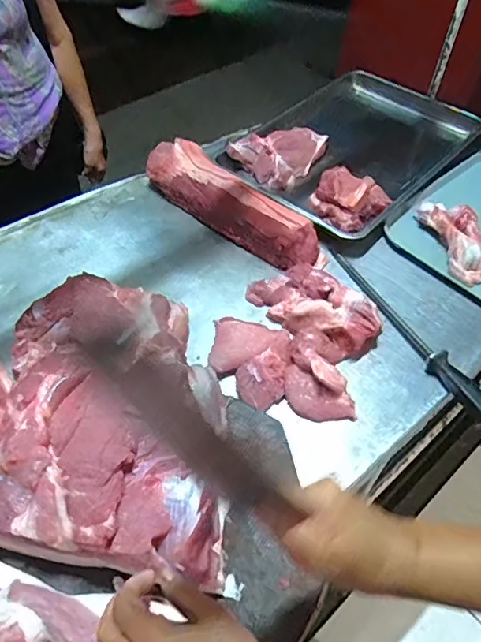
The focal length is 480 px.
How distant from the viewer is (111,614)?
0.37m

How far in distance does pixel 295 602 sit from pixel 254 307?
47.6 cm

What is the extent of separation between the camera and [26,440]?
1.571ft

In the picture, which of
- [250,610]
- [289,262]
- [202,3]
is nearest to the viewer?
[250,610]

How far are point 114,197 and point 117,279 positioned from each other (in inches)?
9.62

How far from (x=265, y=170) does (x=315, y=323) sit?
42.8 centimetres

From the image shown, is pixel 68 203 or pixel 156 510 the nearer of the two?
pixel 156 510

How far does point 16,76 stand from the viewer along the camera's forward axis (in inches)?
38.41

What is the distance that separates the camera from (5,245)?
0.89 m

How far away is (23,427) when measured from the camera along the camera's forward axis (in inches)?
19.18

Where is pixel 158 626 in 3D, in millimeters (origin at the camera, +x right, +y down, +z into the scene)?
(-60, 223, 347)

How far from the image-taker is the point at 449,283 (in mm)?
859

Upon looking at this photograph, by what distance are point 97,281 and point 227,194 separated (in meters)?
0.31

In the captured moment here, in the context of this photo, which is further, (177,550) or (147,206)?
(147,206)

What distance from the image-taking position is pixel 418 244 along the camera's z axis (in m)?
0.91

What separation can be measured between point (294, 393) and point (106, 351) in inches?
10.96

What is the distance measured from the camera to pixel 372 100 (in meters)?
1.27

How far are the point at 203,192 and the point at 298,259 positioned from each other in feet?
0.79

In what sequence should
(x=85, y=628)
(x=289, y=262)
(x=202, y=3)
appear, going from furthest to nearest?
(x=289, y=262) > (x=202, y=3) > (x=85, y=628)

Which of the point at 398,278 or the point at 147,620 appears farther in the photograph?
the point at 398,278

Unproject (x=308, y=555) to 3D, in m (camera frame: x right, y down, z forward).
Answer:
(0.049, 0.170, 0.346)

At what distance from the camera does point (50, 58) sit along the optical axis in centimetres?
106.6

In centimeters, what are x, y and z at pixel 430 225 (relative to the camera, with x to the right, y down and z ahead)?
(37.1, -18.7, 92.8)
